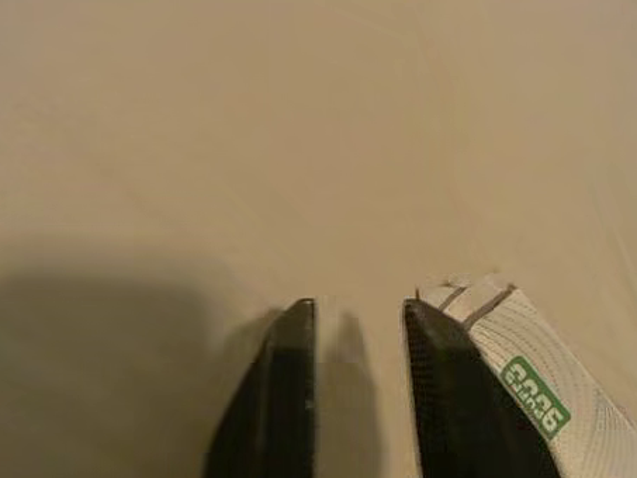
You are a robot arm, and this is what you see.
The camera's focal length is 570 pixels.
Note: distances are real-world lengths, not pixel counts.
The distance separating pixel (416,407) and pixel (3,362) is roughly 0.071 m.
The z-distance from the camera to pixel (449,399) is 0.077 m.
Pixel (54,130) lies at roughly 0.130 m from the camera.
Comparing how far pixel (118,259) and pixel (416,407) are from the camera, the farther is pixel (118,259).
